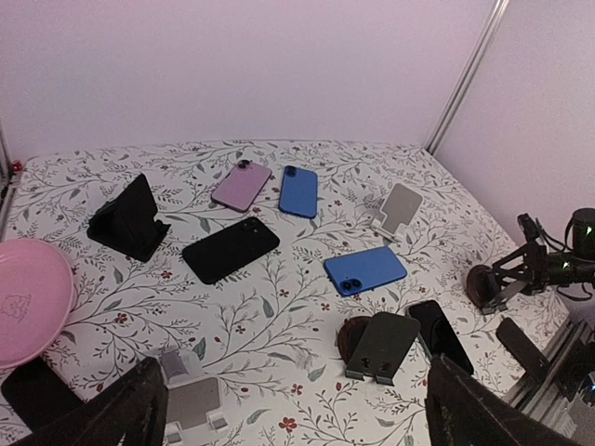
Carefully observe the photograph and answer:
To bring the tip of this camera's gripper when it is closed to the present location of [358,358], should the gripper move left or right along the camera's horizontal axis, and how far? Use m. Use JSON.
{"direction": "right", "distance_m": 0.079}

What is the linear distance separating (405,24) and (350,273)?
60.6 centimetres

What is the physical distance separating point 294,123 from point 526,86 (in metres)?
0.664

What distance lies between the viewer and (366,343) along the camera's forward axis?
358mm

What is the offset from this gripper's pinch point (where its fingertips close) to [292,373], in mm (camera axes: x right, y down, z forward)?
(-3, 137, 262)

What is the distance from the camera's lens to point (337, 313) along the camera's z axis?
1.435 ft

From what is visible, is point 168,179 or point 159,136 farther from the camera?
point 159,136

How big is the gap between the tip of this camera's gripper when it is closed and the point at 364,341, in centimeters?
29.3

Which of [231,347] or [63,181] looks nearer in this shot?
[231,347]

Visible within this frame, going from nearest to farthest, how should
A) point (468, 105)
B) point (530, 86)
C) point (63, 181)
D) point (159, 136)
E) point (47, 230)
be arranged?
point (47, 230) → point (63, 181) → point (159, 136) → point (530, 86) → point (468, 105)

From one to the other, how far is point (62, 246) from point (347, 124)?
705 mm

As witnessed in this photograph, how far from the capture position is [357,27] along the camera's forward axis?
60.9cm

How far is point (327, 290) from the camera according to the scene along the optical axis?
46.4 cm

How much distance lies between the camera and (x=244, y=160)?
63.3 centimetres

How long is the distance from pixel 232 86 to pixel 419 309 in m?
0.547

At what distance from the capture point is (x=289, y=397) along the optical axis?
33.2 centimetres

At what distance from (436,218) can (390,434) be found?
1.653 feet

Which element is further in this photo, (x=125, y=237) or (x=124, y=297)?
(x=125, y=237)

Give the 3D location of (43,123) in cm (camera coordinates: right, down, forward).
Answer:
(-48.6, -18.4, 46.0)

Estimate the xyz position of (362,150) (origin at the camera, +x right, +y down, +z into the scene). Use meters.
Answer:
(0.181, -0.182, 0.830)

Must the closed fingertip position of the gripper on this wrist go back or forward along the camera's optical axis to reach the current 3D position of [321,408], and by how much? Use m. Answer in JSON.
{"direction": "forward", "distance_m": 0.236}

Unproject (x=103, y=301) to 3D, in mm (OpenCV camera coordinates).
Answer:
(-246, 107, 349)

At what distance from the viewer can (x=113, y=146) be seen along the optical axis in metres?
0.574

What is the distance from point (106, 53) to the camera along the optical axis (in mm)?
441

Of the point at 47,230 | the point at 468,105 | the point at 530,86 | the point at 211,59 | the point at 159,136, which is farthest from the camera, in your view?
the point at 468,105

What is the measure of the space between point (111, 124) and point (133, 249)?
0.300 meters

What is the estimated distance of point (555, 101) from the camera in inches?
23.60
